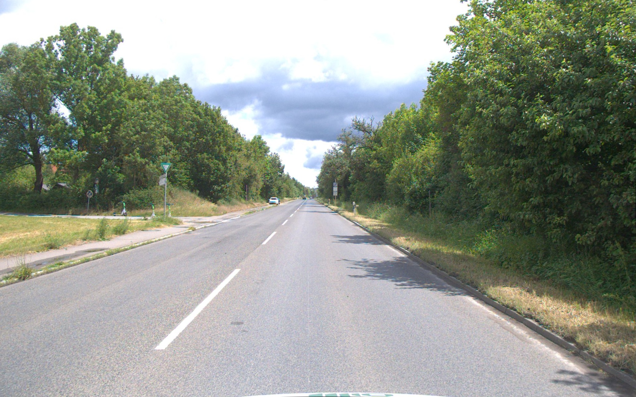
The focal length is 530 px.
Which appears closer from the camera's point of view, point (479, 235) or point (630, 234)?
point (630, 234)

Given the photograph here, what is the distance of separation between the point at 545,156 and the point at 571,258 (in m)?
2.04

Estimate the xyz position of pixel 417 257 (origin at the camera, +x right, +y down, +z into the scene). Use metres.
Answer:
(2.45, 1.54, 13.82)

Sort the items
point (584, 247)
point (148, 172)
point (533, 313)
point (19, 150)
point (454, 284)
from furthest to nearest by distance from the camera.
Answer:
point (19, 150), point (148, 172), point (584, 247), point (454, 284), point (533, 313)

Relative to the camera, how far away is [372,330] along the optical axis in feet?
20.4

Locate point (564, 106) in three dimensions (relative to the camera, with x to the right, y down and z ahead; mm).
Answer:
(4223, -1480, 9339)

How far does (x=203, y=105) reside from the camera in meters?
55.1

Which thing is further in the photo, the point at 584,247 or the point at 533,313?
the point at 584,247

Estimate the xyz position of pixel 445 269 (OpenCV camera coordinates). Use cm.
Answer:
(253, 147, 1110)

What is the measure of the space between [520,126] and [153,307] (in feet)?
25.0

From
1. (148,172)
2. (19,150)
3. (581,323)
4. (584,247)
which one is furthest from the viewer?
(19,150)

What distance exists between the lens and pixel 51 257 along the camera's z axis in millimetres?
15139

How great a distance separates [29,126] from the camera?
52.5 meters

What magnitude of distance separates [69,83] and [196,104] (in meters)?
11.8

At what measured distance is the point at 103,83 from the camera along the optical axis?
157 ft

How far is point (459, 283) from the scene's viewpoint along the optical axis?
9.75 meters

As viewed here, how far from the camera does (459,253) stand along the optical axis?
555 inches

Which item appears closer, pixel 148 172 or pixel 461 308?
pixel 461 308

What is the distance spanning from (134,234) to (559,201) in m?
18.1

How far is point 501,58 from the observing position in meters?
10.9

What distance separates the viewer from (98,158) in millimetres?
51222

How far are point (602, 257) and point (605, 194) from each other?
122 centimetres

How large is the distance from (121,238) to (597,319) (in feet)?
61.8
